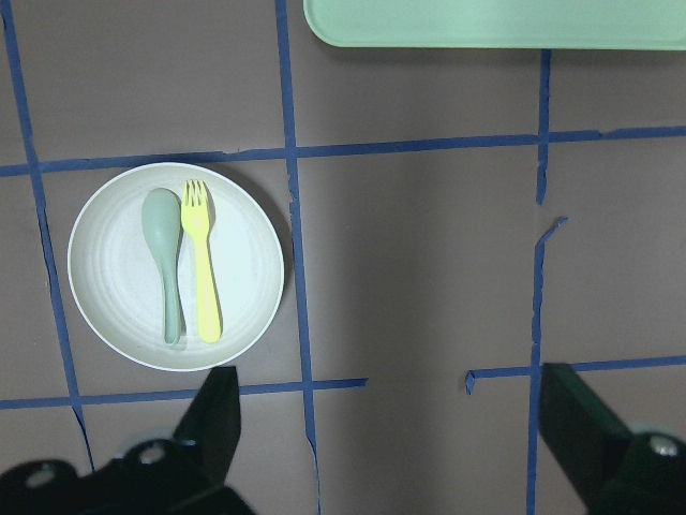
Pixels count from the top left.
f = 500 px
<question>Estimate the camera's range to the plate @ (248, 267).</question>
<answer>Close to 48.6 cm.</answer>
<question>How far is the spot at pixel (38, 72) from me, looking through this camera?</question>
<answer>Around 44.0 cm.</answer>
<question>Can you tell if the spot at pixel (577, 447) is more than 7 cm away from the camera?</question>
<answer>Yes.</answer>
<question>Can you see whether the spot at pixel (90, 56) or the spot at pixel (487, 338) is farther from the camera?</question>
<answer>Probably the spot at pixel (487, 338).</answer>
